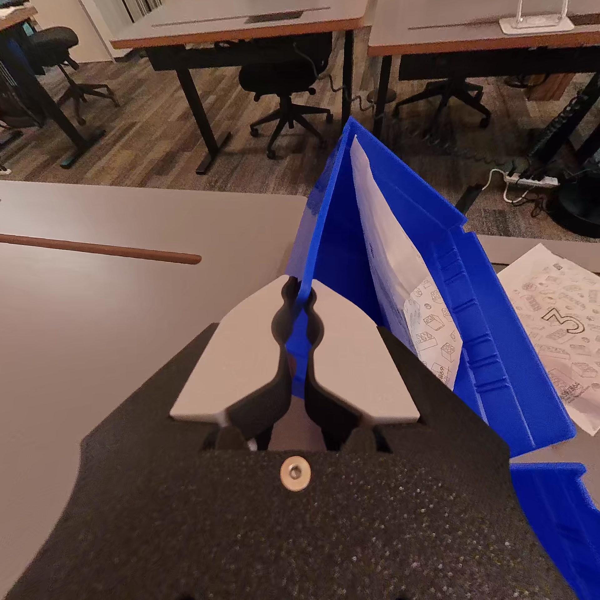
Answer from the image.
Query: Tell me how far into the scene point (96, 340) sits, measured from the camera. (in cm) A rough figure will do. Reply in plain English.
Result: Measured from the camera, point (96, 340) is 35 cm away.
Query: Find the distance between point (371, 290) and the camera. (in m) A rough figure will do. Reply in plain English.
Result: The range from the camera to point (371, 290) is 0.31 m.
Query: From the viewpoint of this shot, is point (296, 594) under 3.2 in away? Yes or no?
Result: yes
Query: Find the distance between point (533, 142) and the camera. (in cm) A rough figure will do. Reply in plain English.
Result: Looking through the camera, point (533, 142) is about 166 cm away.
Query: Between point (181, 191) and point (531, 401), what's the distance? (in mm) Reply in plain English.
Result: The actual distance between point (181, 191) and point (531, 401) is close to 601 mm.
